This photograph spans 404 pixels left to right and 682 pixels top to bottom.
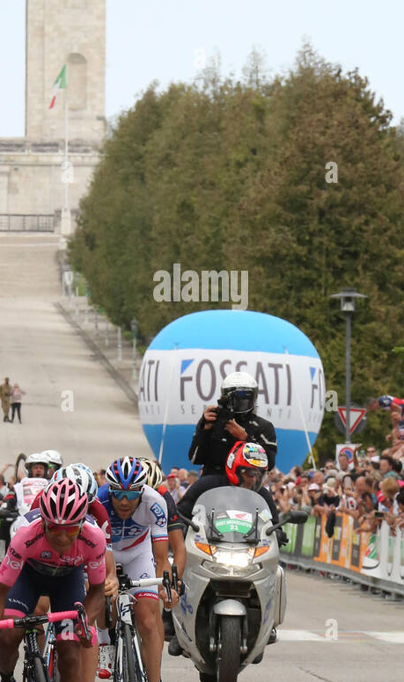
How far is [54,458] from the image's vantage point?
1329cm

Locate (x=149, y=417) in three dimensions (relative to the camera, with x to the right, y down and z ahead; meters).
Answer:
(-0.97, 1.40, 38.98)

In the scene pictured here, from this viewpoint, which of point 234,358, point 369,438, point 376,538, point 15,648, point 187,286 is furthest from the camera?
point 187,286

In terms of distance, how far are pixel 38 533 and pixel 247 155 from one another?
64662 mm

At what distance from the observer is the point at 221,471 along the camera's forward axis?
15.5 meters

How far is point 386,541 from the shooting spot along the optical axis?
30.3 meters

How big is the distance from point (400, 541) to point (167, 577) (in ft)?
53.9

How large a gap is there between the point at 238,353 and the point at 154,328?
132ft

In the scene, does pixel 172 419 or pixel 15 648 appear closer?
pixel 15 648

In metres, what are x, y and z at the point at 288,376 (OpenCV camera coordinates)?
(1.55, 0.64, 38.07)

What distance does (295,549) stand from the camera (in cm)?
3931

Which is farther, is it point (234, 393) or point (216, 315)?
point (216, 315)

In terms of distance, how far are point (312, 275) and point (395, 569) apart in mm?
29547

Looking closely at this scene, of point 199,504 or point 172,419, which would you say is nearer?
point 199,504

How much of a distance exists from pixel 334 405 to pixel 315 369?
1532 cm

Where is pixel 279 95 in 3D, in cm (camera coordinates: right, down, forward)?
(262, -831, 7164)

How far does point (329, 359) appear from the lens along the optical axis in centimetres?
5707

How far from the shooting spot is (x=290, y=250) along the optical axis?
59.1m

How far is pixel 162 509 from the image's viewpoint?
12834 millimetres

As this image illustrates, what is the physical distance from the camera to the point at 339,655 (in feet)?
61.4

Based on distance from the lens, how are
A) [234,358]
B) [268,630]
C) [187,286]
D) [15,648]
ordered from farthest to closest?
[187,286], [234,358], [268,630], [15,648]

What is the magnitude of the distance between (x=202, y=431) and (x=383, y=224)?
145 ft

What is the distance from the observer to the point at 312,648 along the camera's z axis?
19658mm
